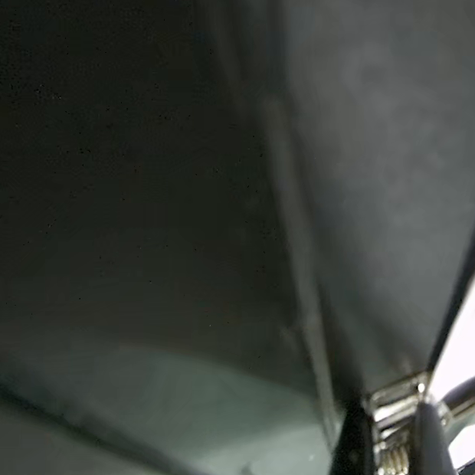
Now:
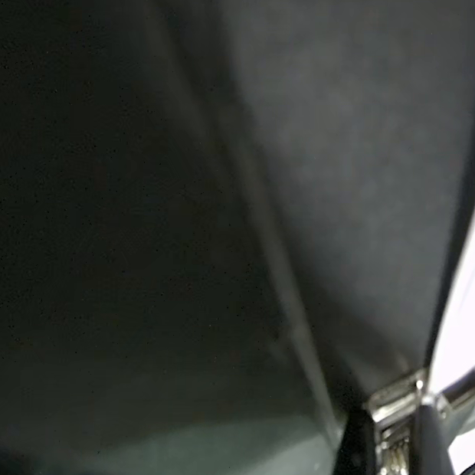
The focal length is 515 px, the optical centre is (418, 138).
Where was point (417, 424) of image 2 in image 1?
on the gripper
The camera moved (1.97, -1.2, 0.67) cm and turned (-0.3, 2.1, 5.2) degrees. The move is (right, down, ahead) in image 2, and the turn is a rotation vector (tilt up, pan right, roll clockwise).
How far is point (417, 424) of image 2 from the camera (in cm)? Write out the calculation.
In image 1: it moves with the camera, so can't triangulate
Estimated depth ≈ 8.3 cm
